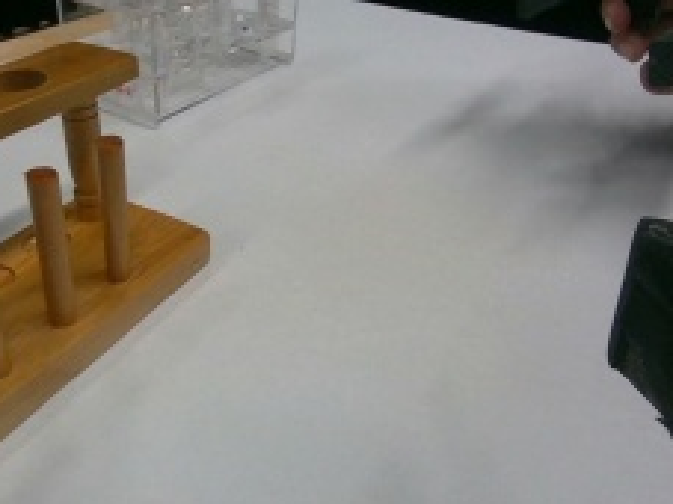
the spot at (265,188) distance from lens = 331 millimetres
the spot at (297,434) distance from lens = 207 millimetres
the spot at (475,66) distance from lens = 508 millimetres
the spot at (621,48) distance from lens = 391 millimetres
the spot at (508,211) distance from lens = 334 millimetres
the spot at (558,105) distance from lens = 454 millimetres
